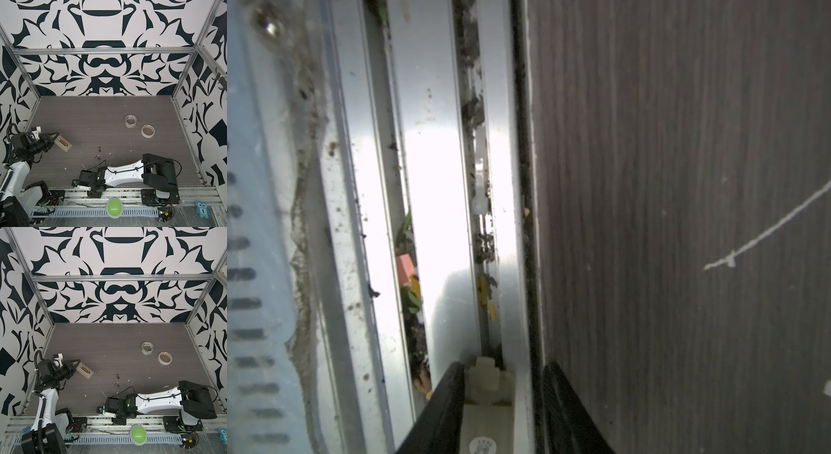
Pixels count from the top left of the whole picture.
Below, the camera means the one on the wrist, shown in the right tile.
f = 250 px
Looking through the camera, the spot at (363, 354) is about 9.4 cm away.
The camera's distance to the aluminium rail at pixel (434, 157) comes out to 8.9 cm.
Measured from the camera, the spot at (727, 150) is 9.7 cm away.
The actual distance between the aluminium rail at pixel (434, 157) and the spot at (530, 309) is close to 6.5 cm.
Taking depth into account, the spot at (245, 413) and the cream battery cover at pixel (487, 409) are 10.0 cm apart.
Straight-line distance, the spot at (727, 150) to the spot at (379, 415): 16.2 cm.
